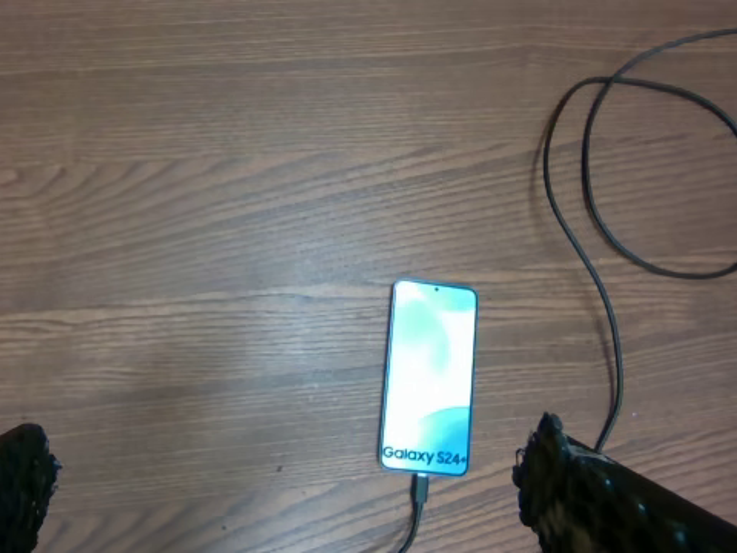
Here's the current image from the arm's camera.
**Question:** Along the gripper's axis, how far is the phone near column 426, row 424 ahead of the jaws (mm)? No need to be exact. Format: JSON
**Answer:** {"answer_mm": 247}

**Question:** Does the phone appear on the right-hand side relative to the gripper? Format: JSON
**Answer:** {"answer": true}

